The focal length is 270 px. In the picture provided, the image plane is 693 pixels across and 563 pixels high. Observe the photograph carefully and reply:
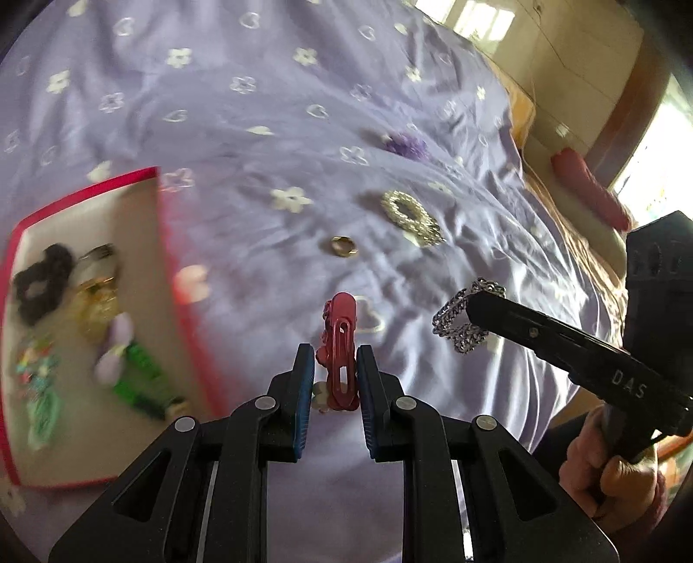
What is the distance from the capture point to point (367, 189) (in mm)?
319

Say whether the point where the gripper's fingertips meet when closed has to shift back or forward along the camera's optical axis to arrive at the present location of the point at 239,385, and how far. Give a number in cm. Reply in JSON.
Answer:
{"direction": "forward", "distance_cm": 2.6}

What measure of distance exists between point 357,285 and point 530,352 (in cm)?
21.9

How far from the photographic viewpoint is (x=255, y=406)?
0.076 meters

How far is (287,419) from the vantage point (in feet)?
0.245

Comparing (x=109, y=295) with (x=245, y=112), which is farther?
(x=245, y=112)

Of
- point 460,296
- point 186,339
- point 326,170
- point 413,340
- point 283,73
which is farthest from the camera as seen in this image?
point 283,73

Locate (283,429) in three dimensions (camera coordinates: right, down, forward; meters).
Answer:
(-0.015, 0.044, 0.072)

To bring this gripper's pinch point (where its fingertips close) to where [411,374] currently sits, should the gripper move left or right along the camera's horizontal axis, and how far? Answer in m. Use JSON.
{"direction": "right", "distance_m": 0.058}

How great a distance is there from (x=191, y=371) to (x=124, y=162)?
1.022ft

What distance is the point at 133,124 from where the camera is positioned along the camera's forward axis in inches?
10.61

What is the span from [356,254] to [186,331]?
0.545ft

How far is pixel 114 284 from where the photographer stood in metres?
0.169

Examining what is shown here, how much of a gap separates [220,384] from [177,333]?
5.0cm

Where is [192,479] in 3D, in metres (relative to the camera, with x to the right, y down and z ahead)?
(-0.037, 0.051, 0.049)

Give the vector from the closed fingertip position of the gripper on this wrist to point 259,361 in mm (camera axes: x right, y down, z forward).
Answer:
(-50, 17, 40)

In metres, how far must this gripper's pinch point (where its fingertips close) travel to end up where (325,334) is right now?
0.012

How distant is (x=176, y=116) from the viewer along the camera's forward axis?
297 millimetres

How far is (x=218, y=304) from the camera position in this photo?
190mm

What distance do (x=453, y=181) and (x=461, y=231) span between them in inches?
5.98

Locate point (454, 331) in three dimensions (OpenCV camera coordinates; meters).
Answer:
(0.068, 0.026, 0.140)

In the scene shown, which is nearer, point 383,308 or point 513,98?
point 383,308

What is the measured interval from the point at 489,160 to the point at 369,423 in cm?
78.2

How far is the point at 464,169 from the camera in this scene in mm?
520

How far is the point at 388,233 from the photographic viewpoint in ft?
0.946

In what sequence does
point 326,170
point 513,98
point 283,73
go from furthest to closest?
point 513,98, point 283,73, point 326,170

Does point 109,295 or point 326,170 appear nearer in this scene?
point 109,295
